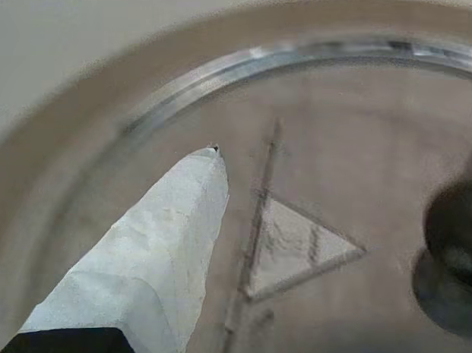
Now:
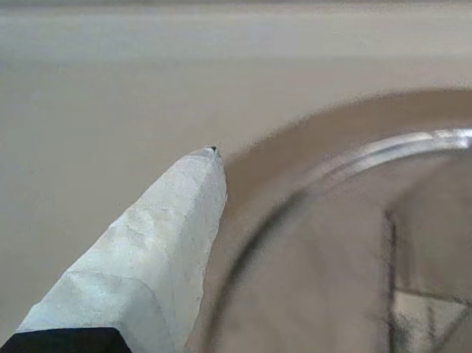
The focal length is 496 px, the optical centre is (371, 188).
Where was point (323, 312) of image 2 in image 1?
hidden
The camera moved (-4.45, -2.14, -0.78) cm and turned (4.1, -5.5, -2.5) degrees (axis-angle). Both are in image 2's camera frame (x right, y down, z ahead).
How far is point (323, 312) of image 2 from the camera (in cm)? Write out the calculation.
Match in image 1: hidden, so can't triangulate
Depth: about 18.7 cm
